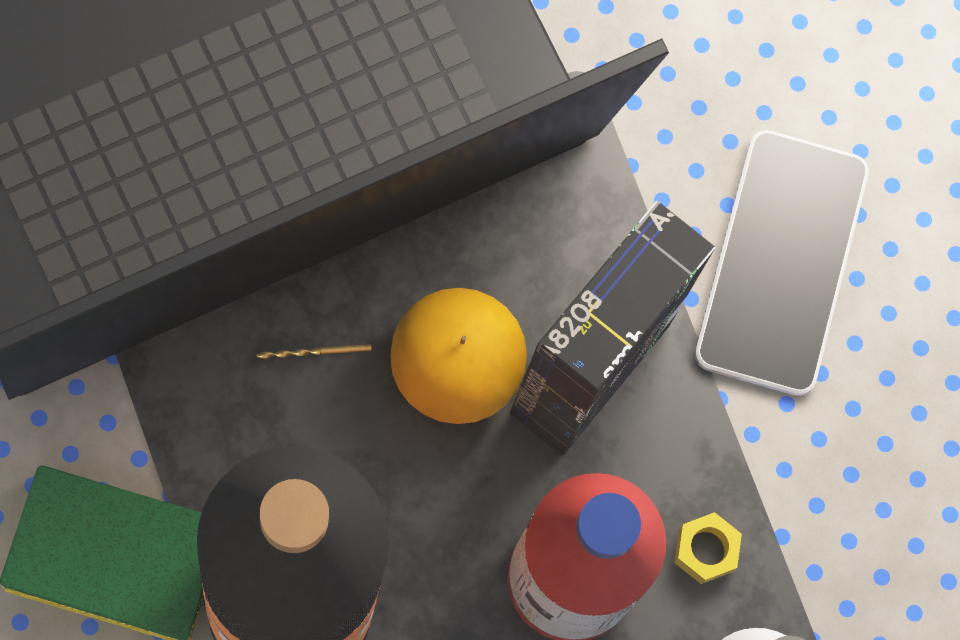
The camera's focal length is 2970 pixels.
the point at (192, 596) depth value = 156cm.
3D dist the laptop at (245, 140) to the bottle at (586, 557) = 34cm.
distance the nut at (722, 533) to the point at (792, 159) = 22cm.
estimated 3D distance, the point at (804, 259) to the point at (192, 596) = 38cm.
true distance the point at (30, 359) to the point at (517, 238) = 31cm.
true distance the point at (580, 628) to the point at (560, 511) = 10cm.
